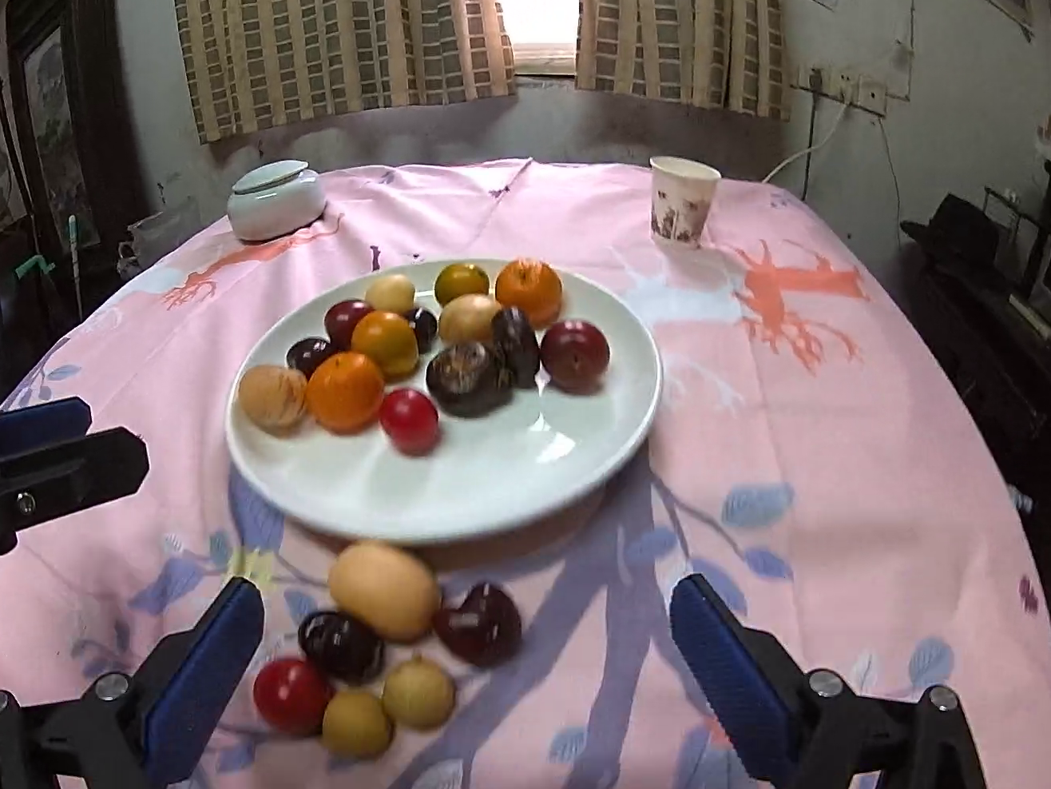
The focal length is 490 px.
Query: If the picture were reflected across its vertical centre line, is the paper cup then to the left or right of the red tomato at 411,422?
Result: left
Query: In a depth map from this camera where larger values mean farther, would the paper cup have a smaller value than the red tomato at 411,422?
Result: no
Query: With y growing downward, would a filter keeping objects whose y is smaller than the y of the paper cup keep the red tomato at 411,422?
Result: no
Query: If I nudge the paper cup away from the red tomato at 411,422, which way does it travel in the photo, left or right?
Result: right
